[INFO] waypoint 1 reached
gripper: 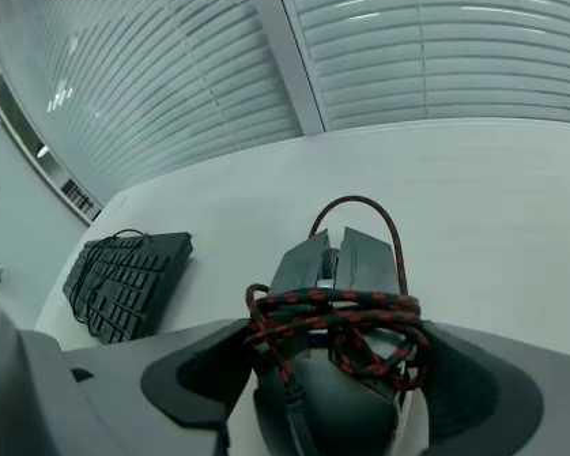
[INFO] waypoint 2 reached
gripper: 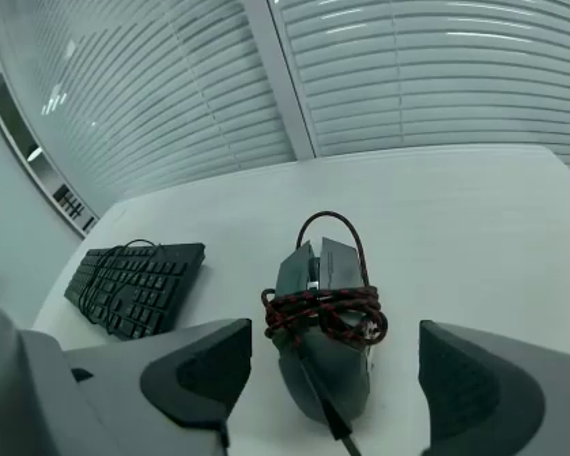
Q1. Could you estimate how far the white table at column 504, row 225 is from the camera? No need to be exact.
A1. 0.16 meters

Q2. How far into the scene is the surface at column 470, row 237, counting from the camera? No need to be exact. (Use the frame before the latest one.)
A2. 0.13 meters

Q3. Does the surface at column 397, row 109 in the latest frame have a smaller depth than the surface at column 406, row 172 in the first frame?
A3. No

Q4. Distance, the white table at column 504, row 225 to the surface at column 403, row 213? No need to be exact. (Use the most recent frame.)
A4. 0.13 meters

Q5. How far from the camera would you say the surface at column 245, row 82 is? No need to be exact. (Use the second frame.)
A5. 0.32 meters

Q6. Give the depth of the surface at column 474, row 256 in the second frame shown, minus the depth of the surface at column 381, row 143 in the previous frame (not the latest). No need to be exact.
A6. -0.10 meters

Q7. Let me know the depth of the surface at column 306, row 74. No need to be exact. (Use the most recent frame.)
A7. 0.27 meters

